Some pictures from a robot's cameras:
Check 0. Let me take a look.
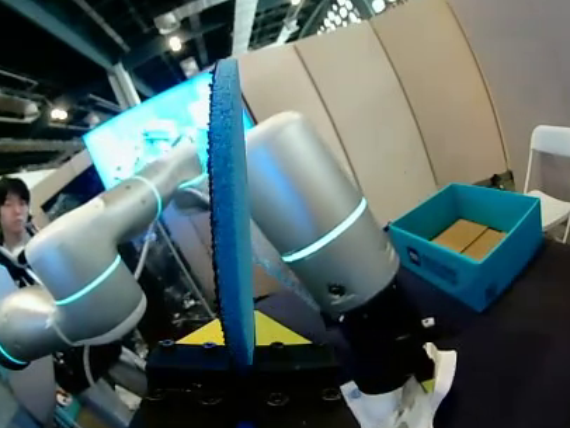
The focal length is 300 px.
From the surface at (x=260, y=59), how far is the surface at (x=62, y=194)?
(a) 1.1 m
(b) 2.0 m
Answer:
(b)
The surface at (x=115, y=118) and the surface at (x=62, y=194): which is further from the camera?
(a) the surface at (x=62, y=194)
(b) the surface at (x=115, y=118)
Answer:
(a)
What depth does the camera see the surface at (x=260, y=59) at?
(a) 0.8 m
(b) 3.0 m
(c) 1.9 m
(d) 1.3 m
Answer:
(c)
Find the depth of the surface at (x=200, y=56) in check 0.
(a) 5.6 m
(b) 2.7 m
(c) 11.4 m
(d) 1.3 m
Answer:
(a)
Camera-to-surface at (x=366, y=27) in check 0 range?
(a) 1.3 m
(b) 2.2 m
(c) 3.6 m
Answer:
(b)
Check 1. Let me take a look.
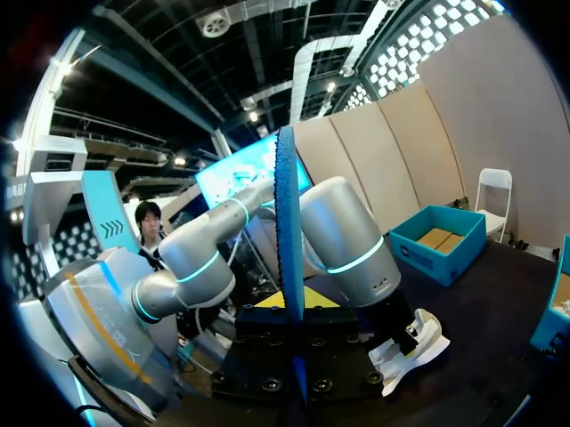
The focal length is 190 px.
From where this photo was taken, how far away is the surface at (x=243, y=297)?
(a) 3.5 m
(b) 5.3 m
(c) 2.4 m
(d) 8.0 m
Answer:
(c)
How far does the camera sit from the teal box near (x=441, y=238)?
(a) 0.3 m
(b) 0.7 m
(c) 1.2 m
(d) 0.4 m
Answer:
(b)
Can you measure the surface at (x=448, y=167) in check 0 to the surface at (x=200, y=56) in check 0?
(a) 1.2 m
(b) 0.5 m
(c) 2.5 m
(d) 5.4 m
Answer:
(d)
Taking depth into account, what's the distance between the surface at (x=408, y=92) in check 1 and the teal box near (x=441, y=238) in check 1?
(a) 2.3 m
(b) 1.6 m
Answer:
(a)
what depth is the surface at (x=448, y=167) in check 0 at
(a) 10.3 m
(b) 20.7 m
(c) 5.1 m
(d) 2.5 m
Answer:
(d)
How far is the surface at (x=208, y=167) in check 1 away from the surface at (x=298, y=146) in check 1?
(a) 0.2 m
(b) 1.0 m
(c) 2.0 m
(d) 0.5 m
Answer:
(b)
